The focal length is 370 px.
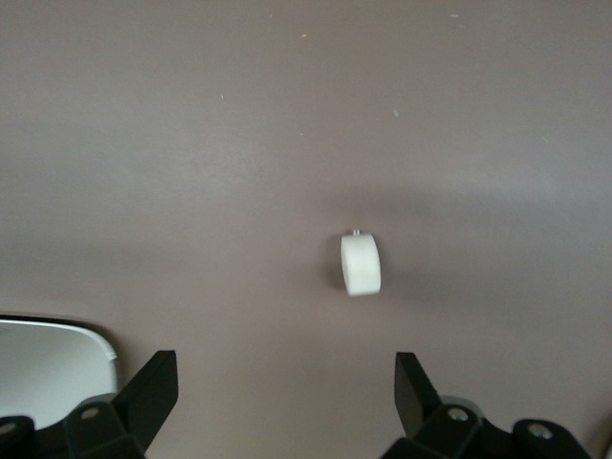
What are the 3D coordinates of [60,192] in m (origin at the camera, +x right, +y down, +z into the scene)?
(-0.266, -0.044, 0.394)

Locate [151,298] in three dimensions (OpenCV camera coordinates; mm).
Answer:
(-175, 72, 410)

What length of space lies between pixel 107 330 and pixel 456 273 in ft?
1.30

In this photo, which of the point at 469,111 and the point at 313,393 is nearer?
the point at 469,111

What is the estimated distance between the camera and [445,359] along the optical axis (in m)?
0.43

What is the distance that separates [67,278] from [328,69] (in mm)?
362

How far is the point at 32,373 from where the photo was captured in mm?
364

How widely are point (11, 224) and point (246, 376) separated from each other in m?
0.30

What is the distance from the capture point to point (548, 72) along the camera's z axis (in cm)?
38.9

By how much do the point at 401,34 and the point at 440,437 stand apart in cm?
39.1

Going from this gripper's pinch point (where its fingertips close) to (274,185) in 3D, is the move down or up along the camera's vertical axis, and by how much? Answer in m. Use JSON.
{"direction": "up", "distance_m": 0.113}

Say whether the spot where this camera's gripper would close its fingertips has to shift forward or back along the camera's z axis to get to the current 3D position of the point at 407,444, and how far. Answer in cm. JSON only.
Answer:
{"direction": "back", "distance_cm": 7.8}

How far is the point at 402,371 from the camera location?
135 mm

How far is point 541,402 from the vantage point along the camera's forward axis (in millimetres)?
436

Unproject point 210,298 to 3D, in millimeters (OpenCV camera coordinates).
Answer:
(-109, 73, 412)

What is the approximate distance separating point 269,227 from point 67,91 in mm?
251

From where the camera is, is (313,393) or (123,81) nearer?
(123,81)

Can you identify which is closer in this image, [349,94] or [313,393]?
[349,94]

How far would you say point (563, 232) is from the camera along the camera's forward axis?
1.350 ft

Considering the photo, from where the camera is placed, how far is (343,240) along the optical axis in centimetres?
38.2

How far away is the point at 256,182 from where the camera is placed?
0.40m

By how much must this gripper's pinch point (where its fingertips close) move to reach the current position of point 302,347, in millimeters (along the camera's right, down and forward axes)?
(3, 67, 257)

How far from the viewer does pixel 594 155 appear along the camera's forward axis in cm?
40.1

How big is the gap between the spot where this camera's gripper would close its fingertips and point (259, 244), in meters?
0.25

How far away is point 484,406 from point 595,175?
0.957ft
